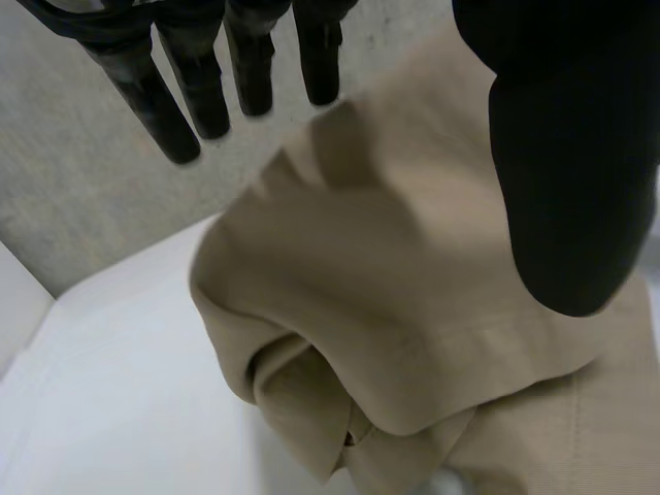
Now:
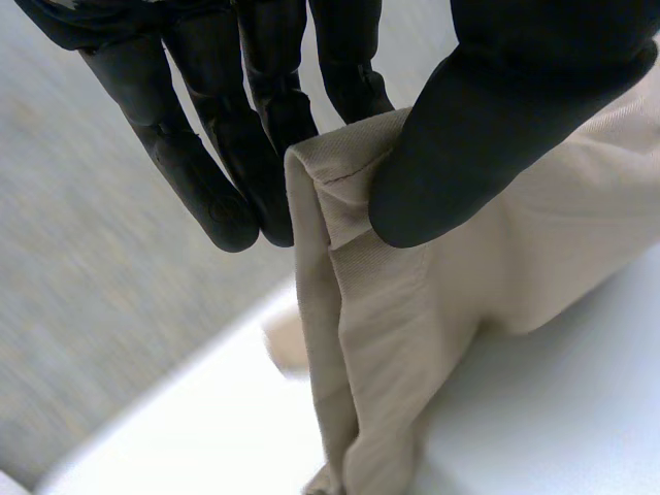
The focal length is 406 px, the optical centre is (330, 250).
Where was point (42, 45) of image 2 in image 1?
out of view
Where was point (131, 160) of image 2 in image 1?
out of view
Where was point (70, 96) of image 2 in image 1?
out of view
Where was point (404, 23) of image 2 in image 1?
out of view
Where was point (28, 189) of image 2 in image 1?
out of view
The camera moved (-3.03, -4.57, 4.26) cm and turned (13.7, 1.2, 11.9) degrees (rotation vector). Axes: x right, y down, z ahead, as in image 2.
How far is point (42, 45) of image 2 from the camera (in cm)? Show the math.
In image 1: out of view, so can't triangulate
Estimated depth: about 51.0 cm
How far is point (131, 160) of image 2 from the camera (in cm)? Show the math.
In image 1: out of view, so can't triangulate
Estimated depth: about 56.2 cm
